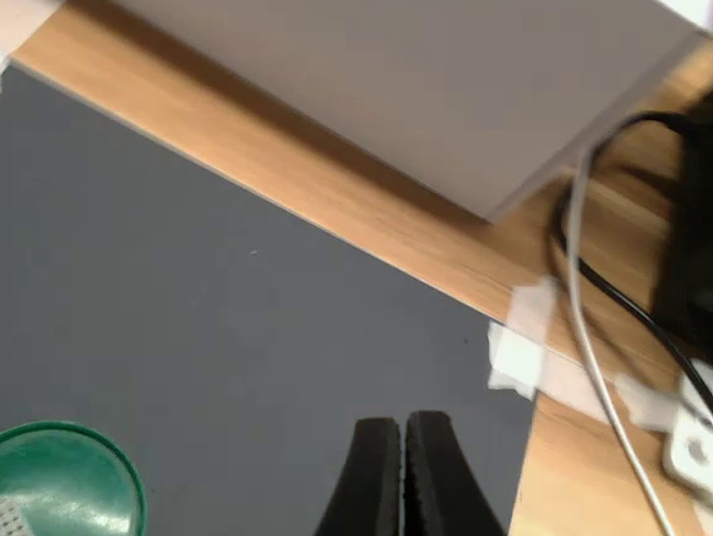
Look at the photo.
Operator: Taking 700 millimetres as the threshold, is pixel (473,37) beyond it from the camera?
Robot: no
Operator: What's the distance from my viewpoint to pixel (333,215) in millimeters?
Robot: 454 millimetres
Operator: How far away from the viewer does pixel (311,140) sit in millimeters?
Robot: 471 millimetres
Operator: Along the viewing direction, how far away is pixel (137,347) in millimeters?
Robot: 381 millimetres
